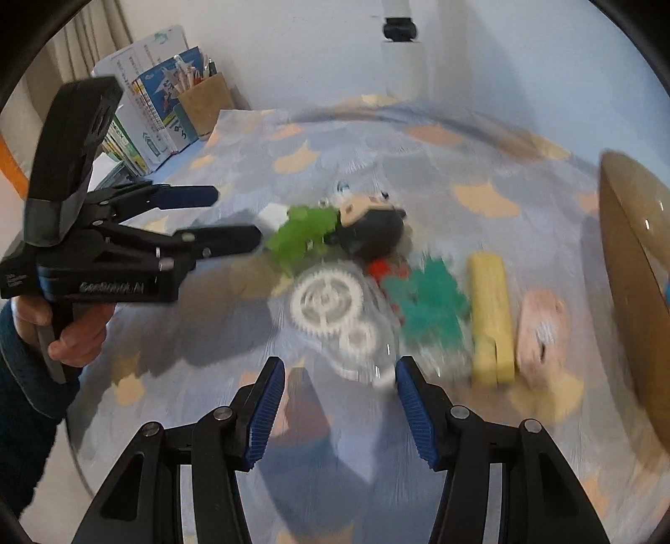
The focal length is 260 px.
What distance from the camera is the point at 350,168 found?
0.668ft

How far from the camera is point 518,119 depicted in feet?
0.684

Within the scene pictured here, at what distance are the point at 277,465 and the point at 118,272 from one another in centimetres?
11.6

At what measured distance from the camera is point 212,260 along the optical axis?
190mm

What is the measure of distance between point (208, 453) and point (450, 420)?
0.235 ft

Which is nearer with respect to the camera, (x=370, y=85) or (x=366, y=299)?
(x=366, y=299)

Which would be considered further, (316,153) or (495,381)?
(316,153)

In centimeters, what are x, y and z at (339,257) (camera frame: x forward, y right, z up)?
(14.8, 0.2, 2.2)

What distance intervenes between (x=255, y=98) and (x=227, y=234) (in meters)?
0.435

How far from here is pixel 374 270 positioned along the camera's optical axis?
0.142 metres

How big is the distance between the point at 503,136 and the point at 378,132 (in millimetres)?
131

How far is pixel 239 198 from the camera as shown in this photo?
0.753ft

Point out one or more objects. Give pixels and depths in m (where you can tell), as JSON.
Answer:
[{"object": "pale pink rounded toy", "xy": [542, 322], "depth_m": 0.107}, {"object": "dinosaur", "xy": [302, 238], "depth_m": 0.145}, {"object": "tan pencil holder", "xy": [205, 104], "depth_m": 0.324}, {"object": "brown translucent bowl", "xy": [628, 260]}, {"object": "yellow oblong block", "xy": [492, 314], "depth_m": 0.116}, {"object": "gear bag", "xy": [335, 309], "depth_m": 0.136}]

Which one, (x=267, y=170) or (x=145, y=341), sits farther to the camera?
(x=267, y=170)

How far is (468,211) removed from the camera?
0.551 feet

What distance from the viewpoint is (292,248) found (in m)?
0.146

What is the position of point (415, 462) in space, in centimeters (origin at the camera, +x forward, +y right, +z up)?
(9.7, 3.6, -7.7)

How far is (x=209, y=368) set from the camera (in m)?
0.141
